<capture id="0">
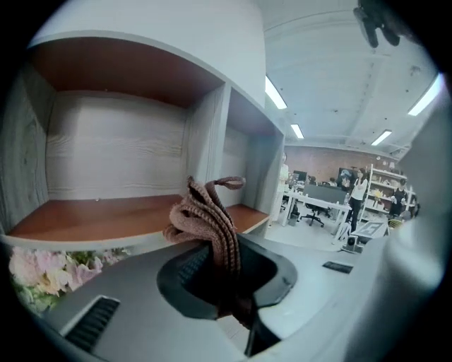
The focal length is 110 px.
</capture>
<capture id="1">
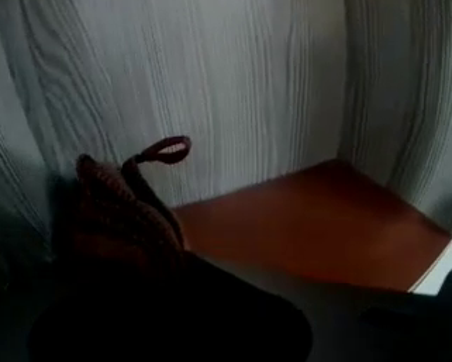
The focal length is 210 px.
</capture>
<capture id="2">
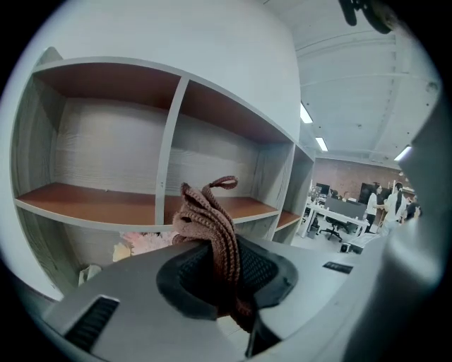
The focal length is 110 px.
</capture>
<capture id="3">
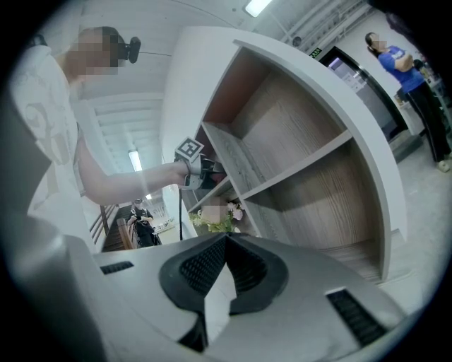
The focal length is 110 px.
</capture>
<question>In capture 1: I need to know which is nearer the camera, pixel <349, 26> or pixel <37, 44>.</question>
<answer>Pixel <37, 44>.</answer>
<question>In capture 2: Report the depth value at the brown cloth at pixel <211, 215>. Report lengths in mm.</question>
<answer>91 millimetres.</answer>
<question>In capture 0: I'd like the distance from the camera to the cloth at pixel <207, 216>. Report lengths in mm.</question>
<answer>83 millimetres.</answer>
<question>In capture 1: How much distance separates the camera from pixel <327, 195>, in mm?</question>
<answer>187 millimetres.</answer>
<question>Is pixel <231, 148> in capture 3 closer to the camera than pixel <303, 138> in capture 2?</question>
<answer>Yes.</answer>
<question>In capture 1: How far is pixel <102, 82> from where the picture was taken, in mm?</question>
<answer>106 millimetres.</answer>
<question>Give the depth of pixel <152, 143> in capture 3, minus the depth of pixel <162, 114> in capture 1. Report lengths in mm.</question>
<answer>1975 millimetres.</answer>
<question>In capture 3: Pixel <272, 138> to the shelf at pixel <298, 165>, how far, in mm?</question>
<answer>183 millimetres.</answer>
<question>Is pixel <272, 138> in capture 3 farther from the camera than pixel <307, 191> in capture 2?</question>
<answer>No.</answer>
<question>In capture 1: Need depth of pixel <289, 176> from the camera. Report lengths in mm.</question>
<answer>206 millimetres.</answer>
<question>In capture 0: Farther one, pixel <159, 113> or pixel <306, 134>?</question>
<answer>Pixel <306, 134>.</answer>
